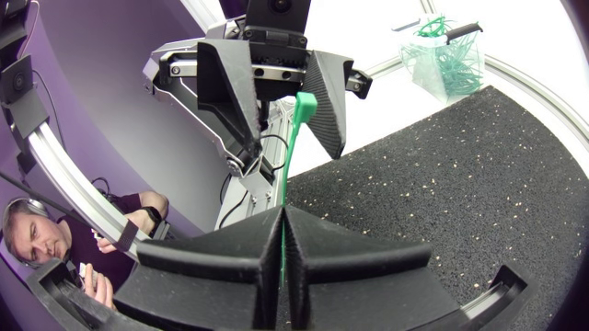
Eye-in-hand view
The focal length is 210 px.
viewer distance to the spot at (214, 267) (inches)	1.4
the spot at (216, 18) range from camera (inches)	22.5
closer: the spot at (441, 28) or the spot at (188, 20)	spot at (441, 28)
